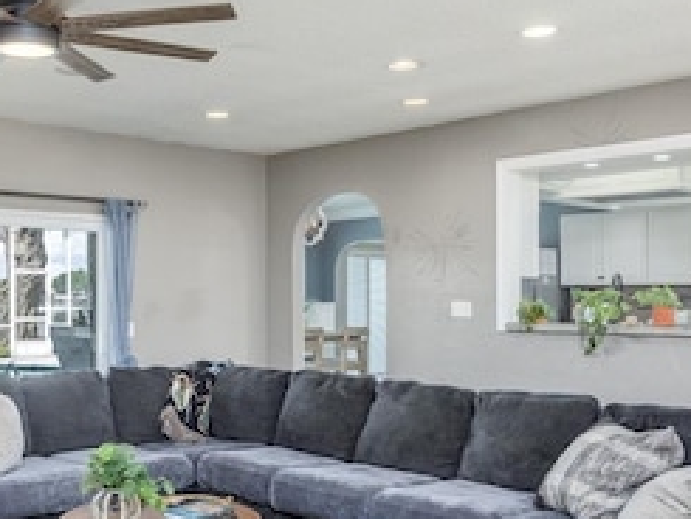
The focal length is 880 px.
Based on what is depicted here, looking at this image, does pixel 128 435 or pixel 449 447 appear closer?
pixel 449 447

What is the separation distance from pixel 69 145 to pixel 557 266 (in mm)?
5481

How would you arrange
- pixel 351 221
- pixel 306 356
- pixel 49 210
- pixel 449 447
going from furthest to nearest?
pixel 351 221 → pixel 306 356 → pixel 49 210 → pixel 449 447

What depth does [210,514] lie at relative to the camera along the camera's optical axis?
11.5 ft

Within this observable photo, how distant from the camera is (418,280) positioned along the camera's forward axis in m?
6.73

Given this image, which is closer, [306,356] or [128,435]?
[128,435]

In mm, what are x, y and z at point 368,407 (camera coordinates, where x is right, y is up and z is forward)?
(101, -821, 4921)

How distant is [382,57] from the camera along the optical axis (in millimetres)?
4831

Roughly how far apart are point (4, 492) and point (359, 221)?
24.8 ft

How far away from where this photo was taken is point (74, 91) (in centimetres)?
525

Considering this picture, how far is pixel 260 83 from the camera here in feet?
17.3

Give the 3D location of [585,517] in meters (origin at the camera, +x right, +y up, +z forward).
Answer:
(0.88, -0.98, 3.49)

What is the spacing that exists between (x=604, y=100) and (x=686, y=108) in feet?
1.67

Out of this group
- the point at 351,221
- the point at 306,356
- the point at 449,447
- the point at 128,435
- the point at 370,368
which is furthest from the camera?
the point at 351,221

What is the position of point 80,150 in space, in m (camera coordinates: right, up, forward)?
(-2.00, 0.81, 6.43)

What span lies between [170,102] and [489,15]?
2319 mm

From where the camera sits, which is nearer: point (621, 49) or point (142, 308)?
point (621, 49)

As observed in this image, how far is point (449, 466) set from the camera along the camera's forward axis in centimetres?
442

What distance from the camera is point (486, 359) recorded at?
20.8 feet

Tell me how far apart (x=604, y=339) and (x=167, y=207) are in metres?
3.41

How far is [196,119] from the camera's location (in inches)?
245

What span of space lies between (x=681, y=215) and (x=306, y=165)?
3311 mm

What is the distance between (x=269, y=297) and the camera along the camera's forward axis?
25.6 ft
